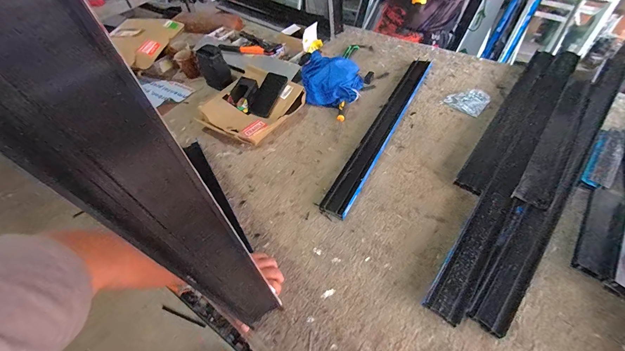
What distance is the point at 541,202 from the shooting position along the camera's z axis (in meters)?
0.644

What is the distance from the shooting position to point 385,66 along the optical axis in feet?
3.547

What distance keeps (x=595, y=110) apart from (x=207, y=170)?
1.145 metres

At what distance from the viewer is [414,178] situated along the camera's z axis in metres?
0.743

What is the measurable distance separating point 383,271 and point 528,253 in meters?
0.297

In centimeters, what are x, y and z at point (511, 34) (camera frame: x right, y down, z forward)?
(149.4, -106.1, 209.7)

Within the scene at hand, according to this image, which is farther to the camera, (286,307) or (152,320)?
(152,320)

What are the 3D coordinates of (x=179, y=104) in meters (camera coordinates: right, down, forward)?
(-0.487, -0.260, 1.022)

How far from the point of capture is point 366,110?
933mm

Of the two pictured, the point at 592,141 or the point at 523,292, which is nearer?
the point at 523,292

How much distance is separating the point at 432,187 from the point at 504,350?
36.0 centimetres

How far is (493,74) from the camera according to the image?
39.45 inches

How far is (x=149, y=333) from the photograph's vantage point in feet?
4.081

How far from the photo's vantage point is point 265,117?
3.005 ft

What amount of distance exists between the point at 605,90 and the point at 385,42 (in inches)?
29.68

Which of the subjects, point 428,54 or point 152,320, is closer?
point 428,54

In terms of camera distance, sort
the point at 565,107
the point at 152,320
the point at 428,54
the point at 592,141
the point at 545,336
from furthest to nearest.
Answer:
the point at 152,320
the point at 428,54
the point at 565,107
the point at 592,141
the point at 545,336

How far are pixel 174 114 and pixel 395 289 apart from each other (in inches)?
35.31

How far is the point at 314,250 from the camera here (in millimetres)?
633

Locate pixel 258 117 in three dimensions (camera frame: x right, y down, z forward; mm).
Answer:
(-175, -190, 914)

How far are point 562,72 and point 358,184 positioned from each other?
2.687 ft

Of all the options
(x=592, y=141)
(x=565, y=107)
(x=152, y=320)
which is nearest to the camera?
(x=592, y=141)

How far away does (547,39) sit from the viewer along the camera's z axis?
197.7cm
